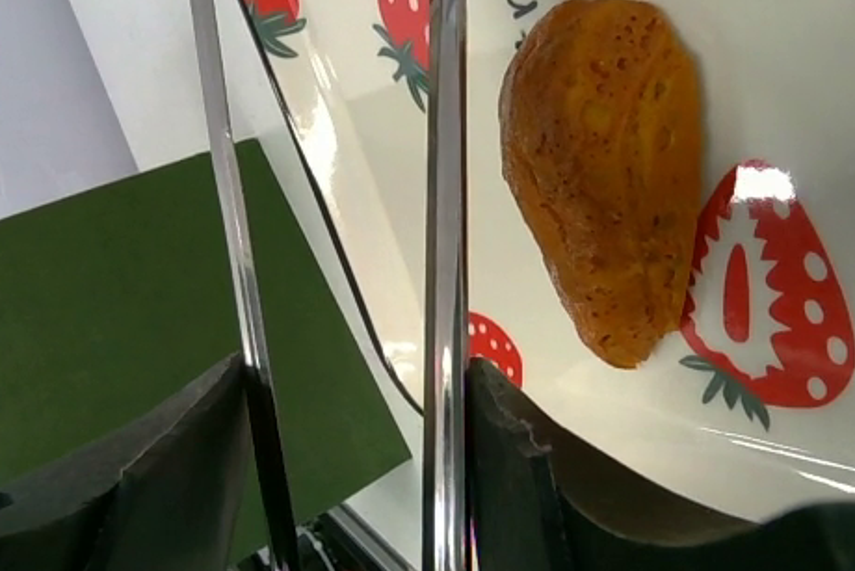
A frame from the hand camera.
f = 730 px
[request] Quick one: is the strawberry-printed white tray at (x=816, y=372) leftward of the tool tip?
[reply] no
